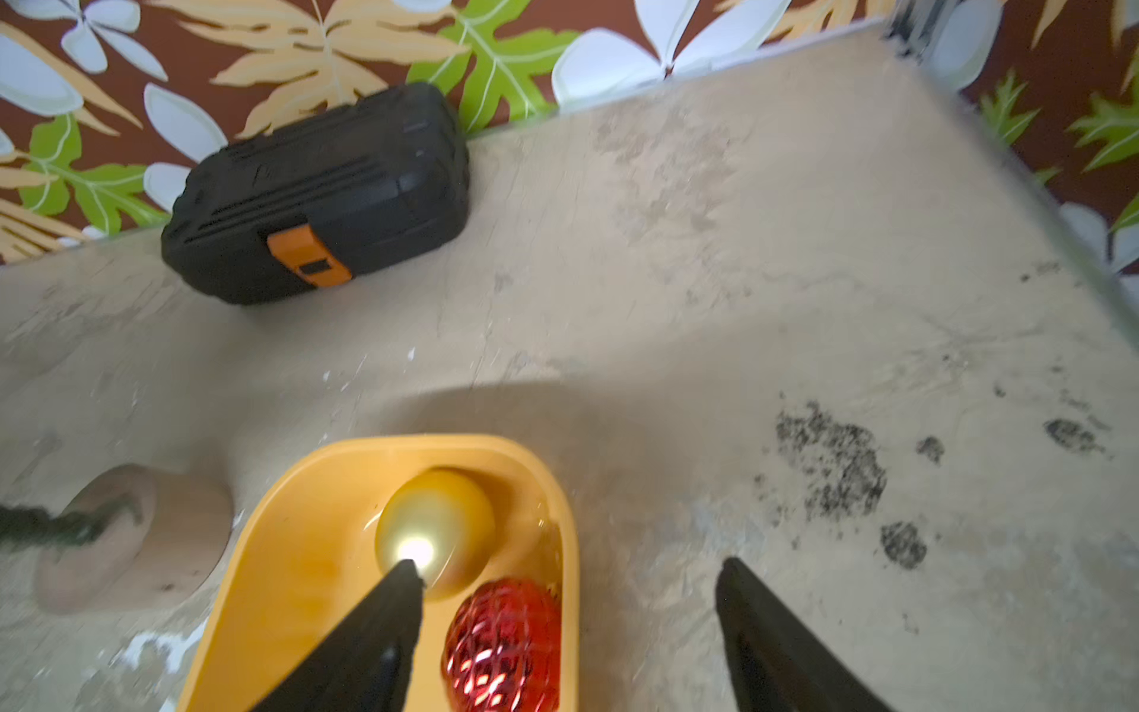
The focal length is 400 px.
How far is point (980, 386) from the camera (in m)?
0.208
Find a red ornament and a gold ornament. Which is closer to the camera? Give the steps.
Red ornament: pixel (502, 635), depth ≈ 16.0 cm
Gold ornament: pixel (435, 524), depth ≈ 18.4 cm
Comparison: 16.0 < 18.4
Closer to the camera: red ornament
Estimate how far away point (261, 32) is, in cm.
35.7
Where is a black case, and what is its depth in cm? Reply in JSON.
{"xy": [315, 197], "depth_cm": 30.0}
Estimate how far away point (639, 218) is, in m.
0.310
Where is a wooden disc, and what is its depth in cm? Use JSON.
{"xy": [138, 536], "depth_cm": 22.3}
